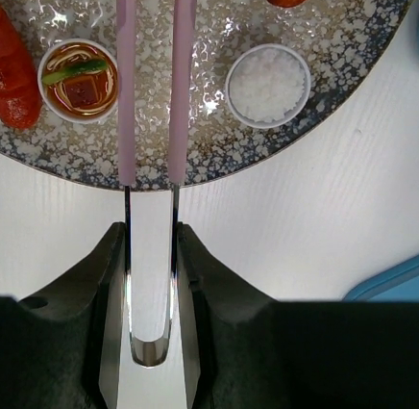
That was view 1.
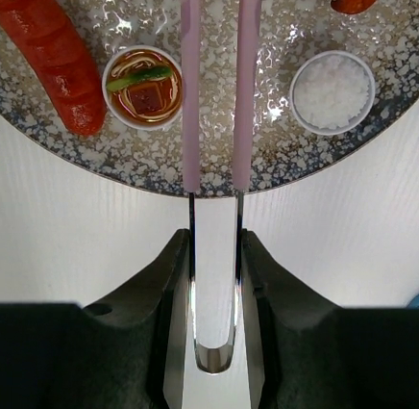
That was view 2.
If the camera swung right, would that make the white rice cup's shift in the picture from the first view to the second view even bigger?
no
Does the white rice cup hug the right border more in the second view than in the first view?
yes
